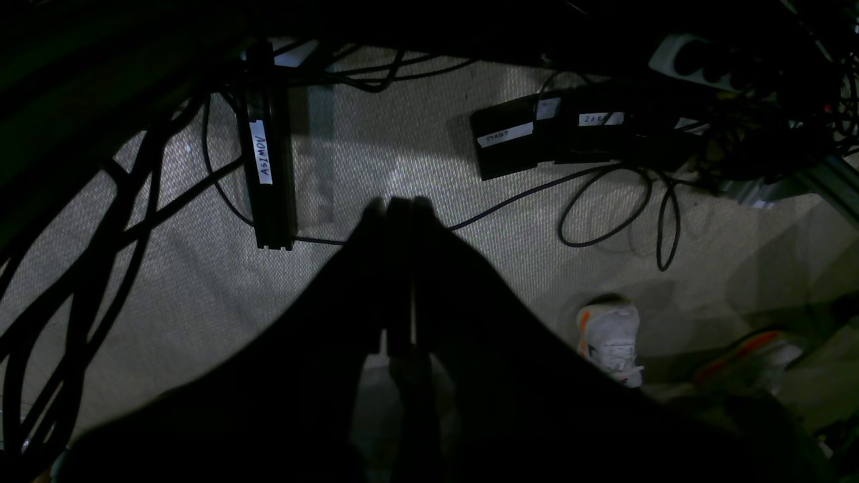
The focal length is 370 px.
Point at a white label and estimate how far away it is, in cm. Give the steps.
Position in the image: (258, 131)
Edges: (255, 121), (267, 184)
Apparent size = sqrt((267 - 255)**2 + (184 - 121)**2) = 64 px
Real size ~ 8.3 cm
Distance = focal length * real size / apparent size = 370 * 8.3 / 64 = 48.0 cm
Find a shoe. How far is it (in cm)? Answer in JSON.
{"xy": [607, 320], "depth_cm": 75.4}
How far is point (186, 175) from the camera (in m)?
0.510
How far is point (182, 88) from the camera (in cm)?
22.6
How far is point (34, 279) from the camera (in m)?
0.579
